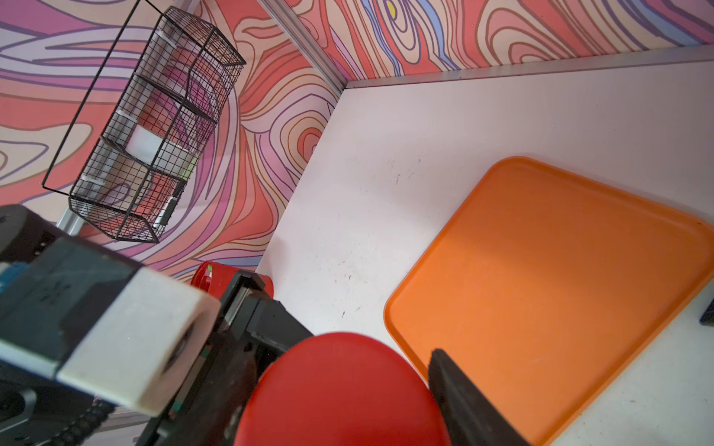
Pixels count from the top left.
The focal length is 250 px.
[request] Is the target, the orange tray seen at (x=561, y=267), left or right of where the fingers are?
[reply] Right
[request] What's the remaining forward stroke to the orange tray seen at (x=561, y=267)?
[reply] 18.3cm
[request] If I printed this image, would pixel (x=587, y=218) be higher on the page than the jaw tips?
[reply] Yes
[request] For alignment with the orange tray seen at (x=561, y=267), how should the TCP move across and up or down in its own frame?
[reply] 25.6cm right / 8.8cm down
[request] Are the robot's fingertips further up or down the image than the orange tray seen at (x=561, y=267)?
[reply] Down
